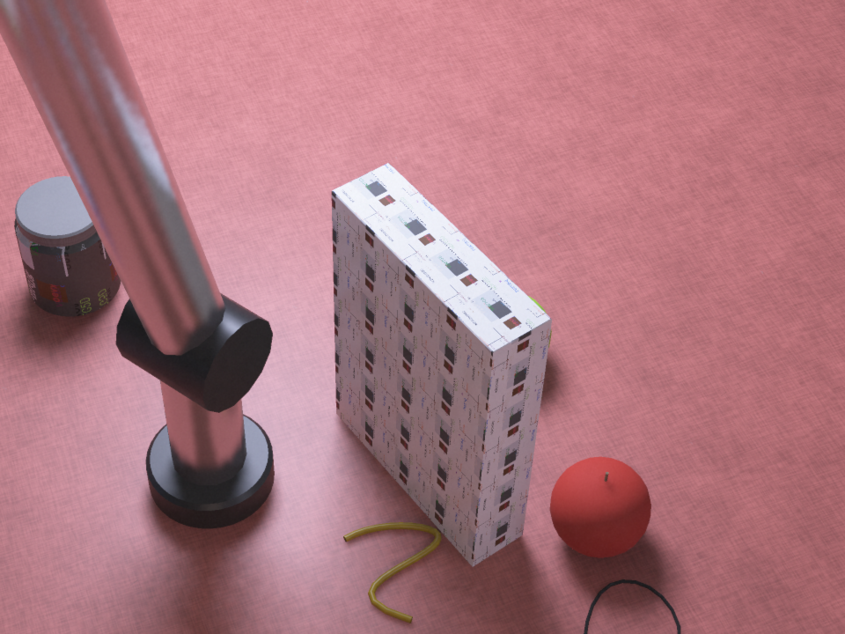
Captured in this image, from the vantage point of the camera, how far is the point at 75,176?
1014 mm

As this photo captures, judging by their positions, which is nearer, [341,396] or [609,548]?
[609,548]

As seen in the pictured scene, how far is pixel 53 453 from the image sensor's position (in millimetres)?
1394

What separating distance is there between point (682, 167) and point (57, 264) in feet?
2.137

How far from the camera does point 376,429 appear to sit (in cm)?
136.7

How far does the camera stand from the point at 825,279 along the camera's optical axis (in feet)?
5.110

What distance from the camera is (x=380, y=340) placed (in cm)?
127.2

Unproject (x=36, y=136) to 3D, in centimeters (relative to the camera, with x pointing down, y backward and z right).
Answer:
(-18.9, -166.0, -40.5)

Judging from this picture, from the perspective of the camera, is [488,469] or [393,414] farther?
[393,414]

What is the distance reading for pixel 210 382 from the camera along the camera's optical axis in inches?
47.13

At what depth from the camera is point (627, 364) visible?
1479 mm

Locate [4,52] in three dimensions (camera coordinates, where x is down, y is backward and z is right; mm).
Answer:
(-292, -1748, -461)

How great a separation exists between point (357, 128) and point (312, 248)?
18.2cm

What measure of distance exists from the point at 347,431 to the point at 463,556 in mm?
165

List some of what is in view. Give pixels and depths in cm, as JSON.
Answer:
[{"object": "jar", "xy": [62, 250], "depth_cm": 142.8}]

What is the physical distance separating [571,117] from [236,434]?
1.950ft

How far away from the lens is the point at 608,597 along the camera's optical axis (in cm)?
131.4

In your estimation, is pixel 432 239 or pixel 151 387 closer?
pixel 432 239
